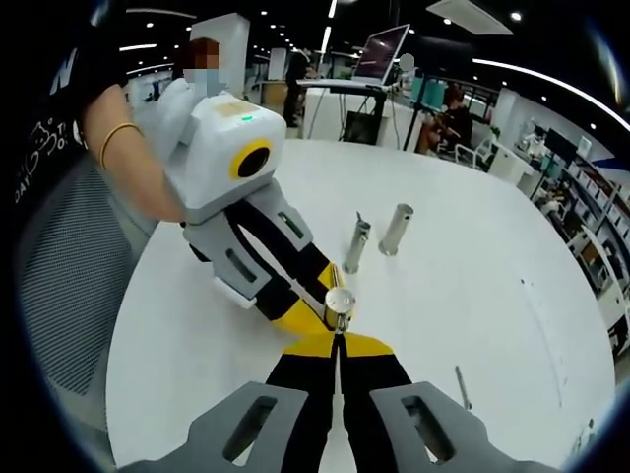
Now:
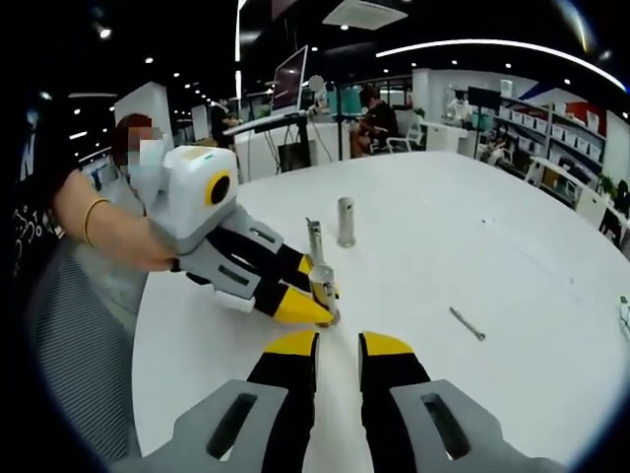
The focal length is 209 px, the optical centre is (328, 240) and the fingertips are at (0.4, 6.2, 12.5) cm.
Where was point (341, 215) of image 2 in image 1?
[394, 221]
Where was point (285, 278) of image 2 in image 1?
[301, 281]
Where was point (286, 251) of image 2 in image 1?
[312, 253]
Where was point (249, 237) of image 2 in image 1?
[274, 223]
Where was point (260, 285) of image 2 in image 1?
[267, 286]
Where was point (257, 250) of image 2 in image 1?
[279, 241]
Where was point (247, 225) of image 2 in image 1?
[277, 206]
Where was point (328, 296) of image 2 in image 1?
[338, 324]
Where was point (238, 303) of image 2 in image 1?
[237, 297]
